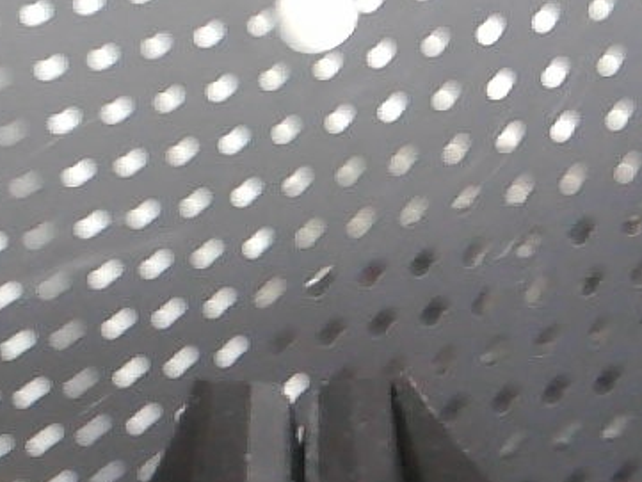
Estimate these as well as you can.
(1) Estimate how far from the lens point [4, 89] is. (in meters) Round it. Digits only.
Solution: 0.26
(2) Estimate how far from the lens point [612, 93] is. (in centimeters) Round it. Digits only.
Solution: 26
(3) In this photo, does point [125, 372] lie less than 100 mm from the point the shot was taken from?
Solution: Nope
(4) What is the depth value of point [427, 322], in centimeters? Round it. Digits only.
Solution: 27
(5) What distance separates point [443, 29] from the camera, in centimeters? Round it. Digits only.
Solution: 26
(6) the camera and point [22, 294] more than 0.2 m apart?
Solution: Yep
